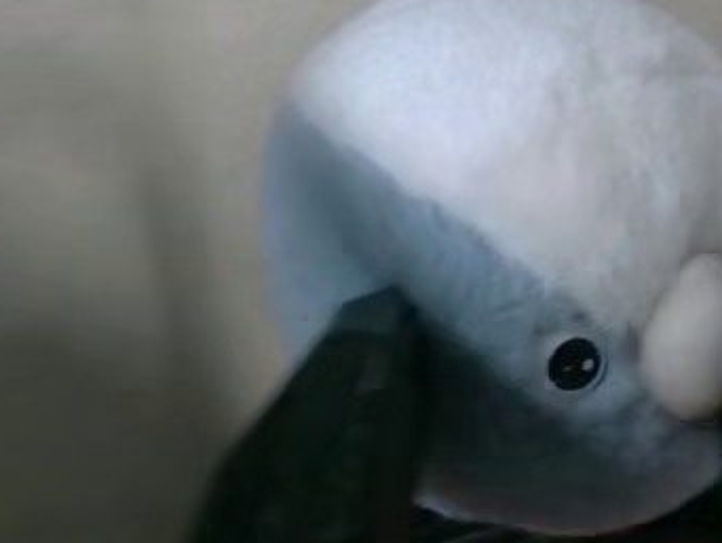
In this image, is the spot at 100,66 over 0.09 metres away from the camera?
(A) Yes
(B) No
(A)
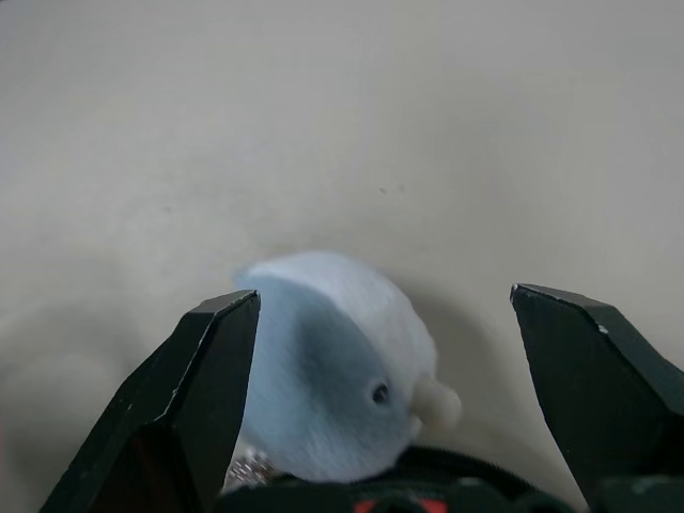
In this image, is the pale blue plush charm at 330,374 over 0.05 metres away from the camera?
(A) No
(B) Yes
(B)
